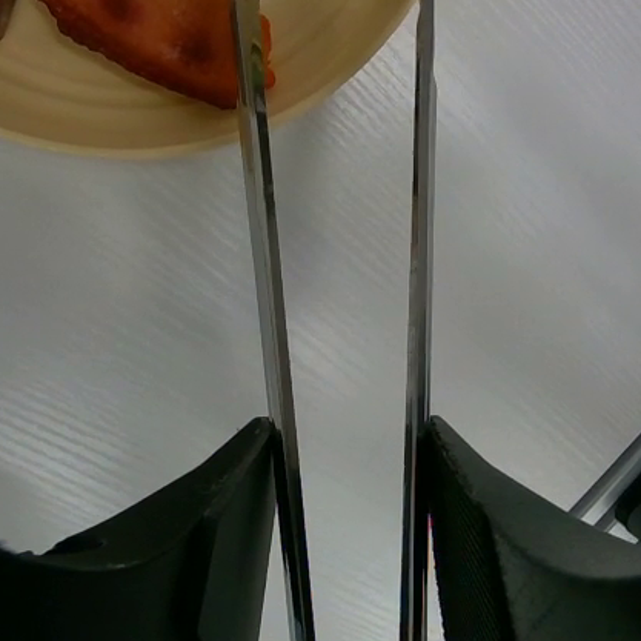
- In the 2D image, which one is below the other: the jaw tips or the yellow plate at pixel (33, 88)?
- The jaw tips
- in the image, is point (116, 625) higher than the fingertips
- No
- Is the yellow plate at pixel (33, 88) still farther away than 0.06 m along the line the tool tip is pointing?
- Yes
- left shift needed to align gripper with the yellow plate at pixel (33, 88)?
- Yes
